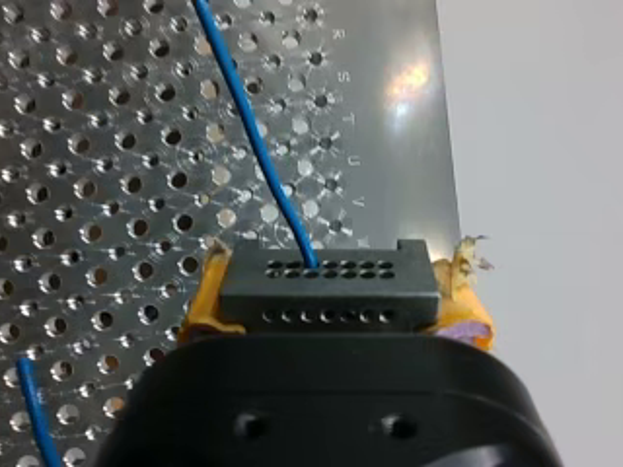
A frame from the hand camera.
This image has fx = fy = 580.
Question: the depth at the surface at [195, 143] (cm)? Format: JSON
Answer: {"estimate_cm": 27}

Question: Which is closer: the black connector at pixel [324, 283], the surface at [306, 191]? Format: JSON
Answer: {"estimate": "black connector at pixel [324, 283]"}

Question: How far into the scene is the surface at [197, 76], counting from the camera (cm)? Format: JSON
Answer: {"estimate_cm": 27}

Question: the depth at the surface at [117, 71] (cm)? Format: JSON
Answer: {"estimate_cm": 27}

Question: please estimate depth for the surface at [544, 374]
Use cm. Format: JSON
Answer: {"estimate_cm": 30}

